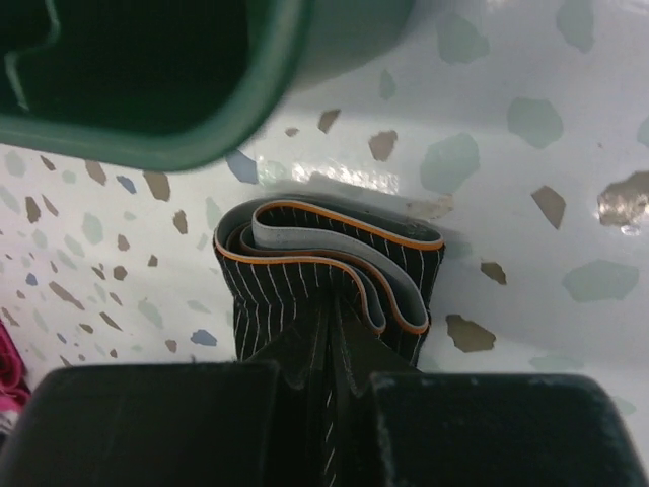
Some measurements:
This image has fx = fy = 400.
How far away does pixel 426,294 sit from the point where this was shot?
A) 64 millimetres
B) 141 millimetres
B
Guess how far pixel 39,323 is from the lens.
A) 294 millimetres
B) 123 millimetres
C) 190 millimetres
A
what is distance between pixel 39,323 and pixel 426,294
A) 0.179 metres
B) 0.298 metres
B
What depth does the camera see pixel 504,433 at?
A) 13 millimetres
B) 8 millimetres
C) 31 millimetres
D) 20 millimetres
C
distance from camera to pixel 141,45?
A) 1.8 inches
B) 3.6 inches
B
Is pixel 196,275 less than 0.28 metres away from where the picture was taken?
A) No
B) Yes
B
